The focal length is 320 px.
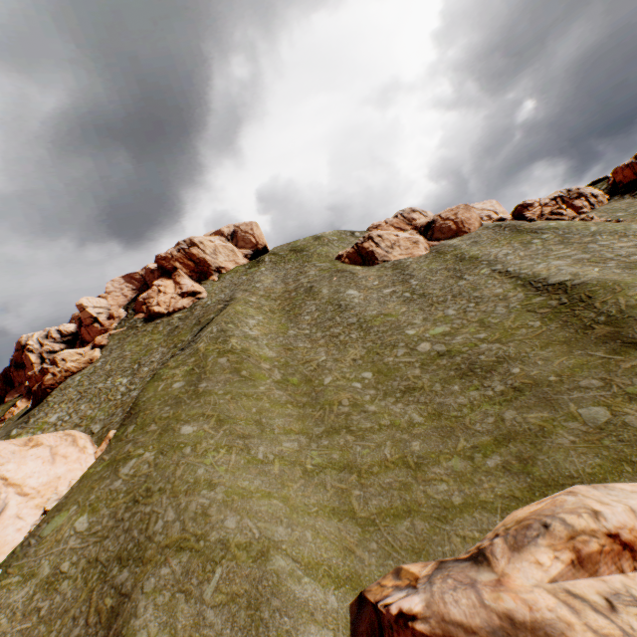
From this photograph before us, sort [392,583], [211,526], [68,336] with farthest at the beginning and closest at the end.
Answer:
[68,336] > [211,526] > [392,583]

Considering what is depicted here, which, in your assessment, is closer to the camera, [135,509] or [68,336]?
[135,509]

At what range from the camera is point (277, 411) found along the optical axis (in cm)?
2456

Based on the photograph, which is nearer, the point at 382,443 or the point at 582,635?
the point at 582,635

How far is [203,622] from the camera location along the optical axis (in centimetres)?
1158

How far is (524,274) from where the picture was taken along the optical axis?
31.8m

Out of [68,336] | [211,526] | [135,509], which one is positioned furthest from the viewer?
[68,336]

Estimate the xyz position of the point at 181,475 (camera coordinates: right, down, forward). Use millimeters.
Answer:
(-7828, 8967, 18219)

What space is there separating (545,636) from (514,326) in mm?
21407

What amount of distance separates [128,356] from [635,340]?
2327 inches

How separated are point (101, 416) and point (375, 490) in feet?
122

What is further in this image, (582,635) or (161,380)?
(161,380)

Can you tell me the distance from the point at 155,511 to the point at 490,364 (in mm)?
22623

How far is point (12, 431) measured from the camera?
40.8 m

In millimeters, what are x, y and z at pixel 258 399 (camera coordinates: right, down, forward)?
(-4904, 6606, 25938)

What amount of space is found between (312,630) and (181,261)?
69189mm

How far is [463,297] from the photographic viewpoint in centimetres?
3356

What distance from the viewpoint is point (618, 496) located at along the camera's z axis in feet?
37.6

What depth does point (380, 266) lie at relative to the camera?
5334 cm

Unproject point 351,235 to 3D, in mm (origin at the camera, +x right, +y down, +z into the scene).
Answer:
(8277, -20630, 79062)

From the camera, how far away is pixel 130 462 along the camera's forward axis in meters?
20.6

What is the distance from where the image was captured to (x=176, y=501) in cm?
1652

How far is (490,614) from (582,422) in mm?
11601
